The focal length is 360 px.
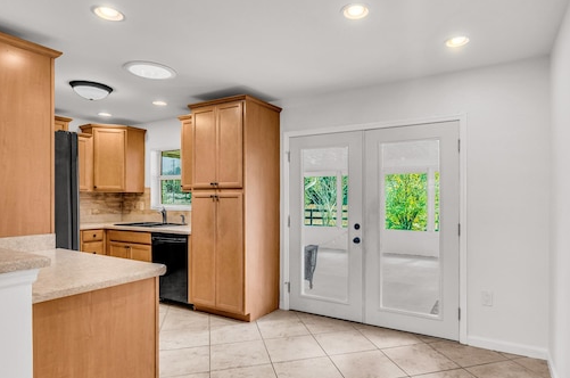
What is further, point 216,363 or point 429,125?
point 429,125

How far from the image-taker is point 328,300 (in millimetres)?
3744

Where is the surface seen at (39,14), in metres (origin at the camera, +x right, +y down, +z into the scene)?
(-1.50, -1.07, 2.36)

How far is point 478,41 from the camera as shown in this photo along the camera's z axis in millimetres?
2541

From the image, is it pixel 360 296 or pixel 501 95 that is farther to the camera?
pixel 360 296

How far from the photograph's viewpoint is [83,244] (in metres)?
4.68

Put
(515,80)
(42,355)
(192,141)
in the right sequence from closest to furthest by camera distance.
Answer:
(42,355), (515,80), (192,141)

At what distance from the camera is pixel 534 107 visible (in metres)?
2.74

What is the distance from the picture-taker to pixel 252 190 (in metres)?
3.74

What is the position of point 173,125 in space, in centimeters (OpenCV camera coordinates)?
(-158, -89, 528)

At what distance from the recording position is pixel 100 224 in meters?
5.14

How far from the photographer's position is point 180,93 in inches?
157

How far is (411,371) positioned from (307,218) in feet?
6.20

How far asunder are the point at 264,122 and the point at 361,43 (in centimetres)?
155

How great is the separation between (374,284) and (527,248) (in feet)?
4.43

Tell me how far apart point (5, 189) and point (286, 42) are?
2096mm

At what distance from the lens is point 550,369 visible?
2.41 metres

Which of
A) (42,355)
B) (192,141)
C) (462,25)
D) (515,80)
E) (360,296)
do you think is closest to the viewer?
(42,355)

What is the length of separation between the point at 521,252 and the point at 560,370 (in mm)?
945

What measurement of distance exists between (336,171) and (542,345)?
7.66ft

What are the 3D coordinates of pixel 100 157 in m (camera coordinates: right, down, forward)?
(-2.59, -0.43, 5.26)

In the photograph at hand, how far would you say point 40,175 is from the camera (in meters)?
2.54

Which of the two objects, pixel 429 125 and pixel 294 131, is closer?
pixel 429 125
